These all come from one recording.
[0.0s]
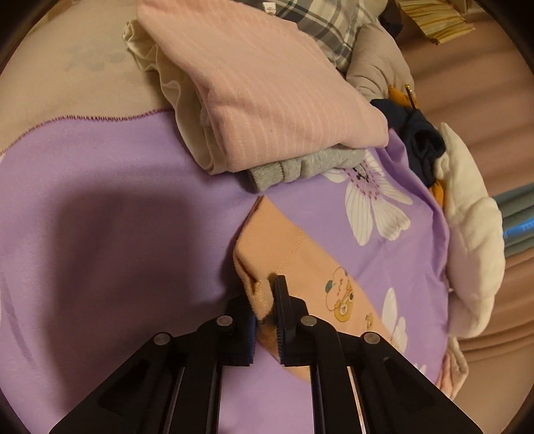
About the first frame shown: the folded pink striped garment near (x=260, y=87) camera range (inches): 3.3
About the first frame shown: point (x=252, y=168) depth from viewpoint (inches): 4.5
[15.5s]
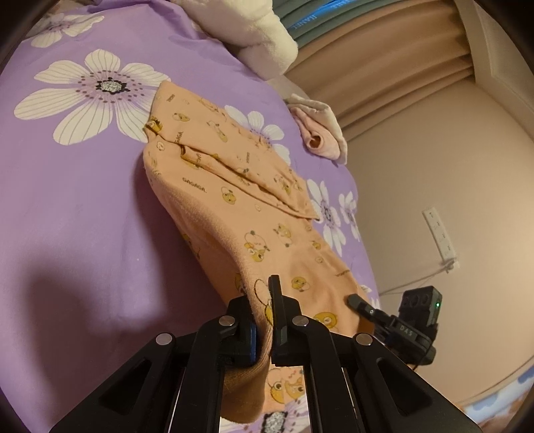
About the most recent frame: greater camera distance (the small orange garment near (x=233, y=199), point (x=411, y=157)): point (x=411, y=157)
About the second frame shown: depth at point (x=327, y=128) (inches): 25.4
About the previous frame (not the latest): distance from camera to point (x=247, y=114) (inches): 3.2
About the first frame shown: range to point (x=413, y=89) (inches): 20.4
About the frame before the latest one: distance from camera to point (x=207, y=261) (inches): 4.1
